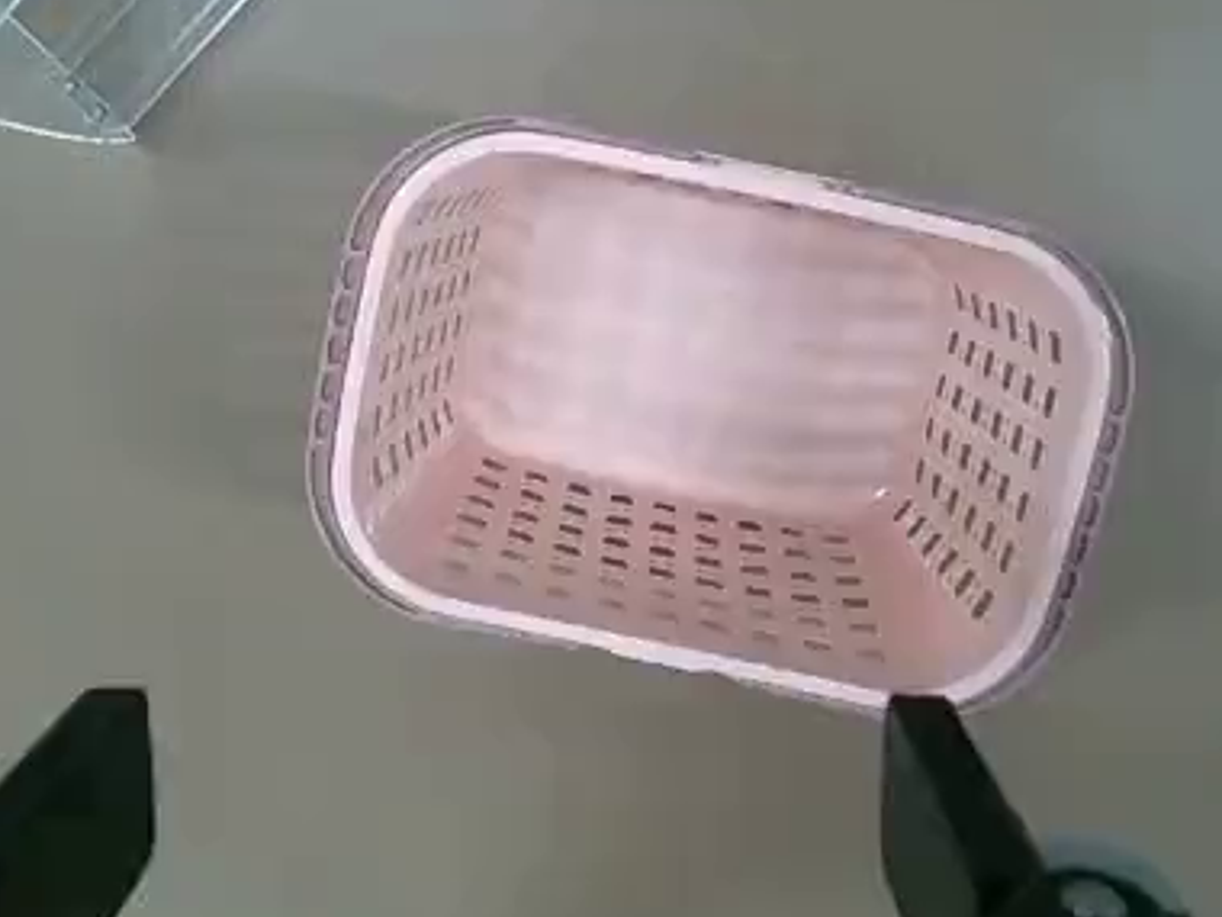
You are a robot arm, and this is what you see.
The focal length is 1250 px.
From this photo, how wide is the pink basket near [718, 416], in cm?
Somewhere near 19.9cm.

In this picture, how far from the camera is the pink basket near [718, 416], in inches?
Close to 25.5in.

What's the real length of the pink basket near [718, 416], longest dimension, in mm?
I'd put the pink basket near [718, 416] at 297mm.

